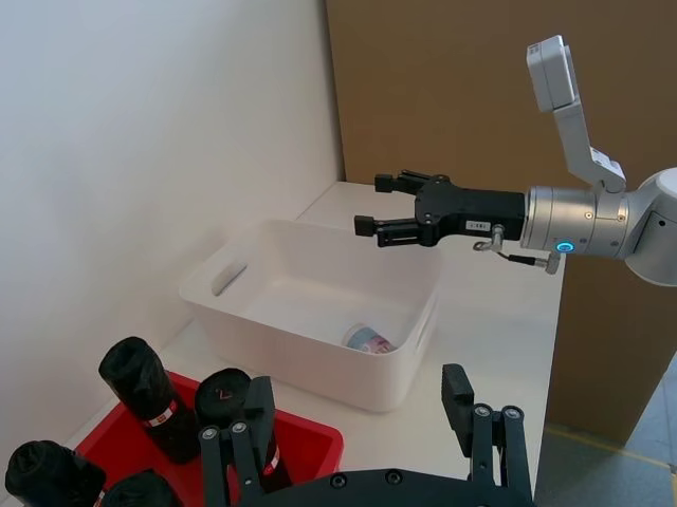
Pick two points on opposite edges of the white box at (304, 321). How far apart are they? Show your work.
Physical span ≈ 21.8 cm
Edge pixels: (291, 383), (325, 227)
Span in the image = √((325 − 291)² + (383 − 227)²) = 160 px
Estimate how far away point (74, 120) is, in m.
0.437
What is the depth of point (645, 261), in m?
0.336
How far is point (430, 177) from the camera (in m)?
0.426
